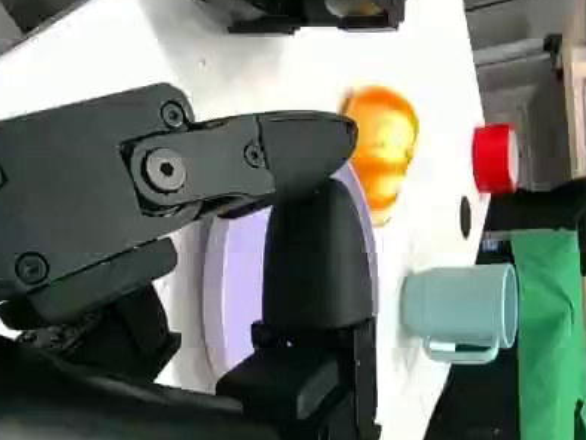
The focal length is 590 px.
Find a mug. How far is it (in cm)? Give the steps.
Position in the image: (452, 306)
Endpoints: (403, 319), (518, 312)
Apparent span = sqrt((518 - 403)**2 + (319 - 312)**2) = 115 px
Physical span ~ 11.1 cm
Distance = focal length * physical span / apparent span = 590 * 11.1 / 115 = 56.9 cm
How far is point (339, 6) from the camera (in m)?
0.283
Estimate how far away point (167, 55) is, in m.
0.277
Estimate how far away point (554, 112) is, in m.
1.955
